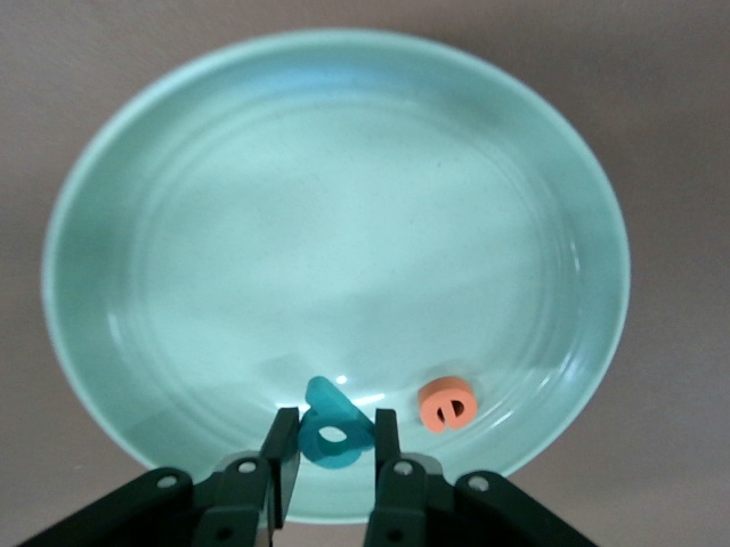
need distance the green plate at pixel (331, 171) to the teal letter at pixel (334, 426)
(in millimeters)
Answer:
84
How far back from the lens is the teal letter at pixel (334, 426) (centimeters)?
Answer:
14.2
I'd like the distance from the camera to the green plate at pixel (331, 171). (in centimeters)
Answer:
14.8
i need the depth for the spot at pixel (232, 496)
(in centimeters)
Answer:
10.6
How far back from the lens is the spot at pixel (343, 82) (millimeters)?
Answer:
129
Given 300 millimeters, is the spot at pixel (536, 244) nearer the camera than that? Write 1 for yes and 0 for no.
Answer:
1
